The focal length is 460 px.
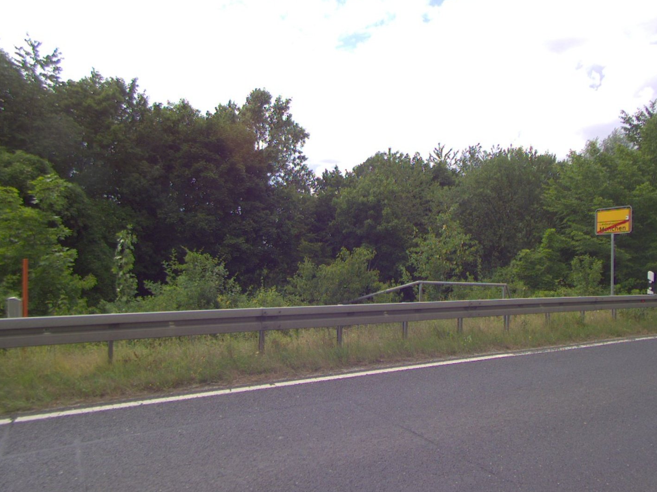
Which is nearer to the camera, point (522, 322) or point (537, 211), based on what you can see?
point (522, 322)

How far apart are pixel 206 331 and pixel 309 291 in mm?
4225

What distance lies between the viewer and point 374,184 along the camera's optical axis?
2779 centimetres

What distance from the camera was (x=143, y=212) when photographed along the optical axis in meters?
24.7

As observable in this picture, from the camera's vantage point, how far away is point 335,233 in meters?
29.2

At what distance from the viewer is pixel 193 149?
26.6 meters

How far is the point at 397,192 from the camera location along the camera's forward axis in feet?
106

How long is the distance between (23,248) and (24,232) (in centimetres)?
34

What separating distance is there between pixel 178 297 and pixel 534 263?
14610 mm

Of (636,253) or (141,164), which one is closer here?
(636,253)

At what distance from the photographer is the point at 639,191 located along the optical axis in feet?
56.3

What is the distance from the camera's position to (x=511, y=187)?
2674 cm

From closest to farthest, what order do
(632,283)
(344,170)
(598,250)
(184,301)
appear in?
(184,301), (598,250), (632,283), (344,170)

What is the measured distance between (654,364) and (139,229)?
23.4 m

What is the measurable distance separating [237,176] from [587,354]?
22.6 m

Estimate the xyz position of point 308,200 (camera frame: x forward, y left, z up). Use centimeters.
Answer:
(3086, 138, 295)

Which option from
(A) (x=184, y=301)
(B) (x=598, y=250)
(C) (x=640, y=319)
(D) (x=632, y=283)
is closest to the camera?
(A) (x=184, y=301)

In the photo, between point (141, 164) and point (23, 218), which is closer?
point (23, 218)

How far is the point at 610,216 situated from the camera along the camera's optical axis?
12.3m

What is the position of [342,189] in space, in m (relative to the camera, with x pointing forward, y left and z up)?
(30.24, -0.92, 3.56)

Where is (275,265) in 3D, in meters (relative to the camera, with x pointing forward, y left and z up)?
(34.00, 3.98, -1.41)

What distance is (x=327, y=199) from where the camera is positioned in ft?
98.6

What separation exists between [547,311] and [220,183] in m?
19.9
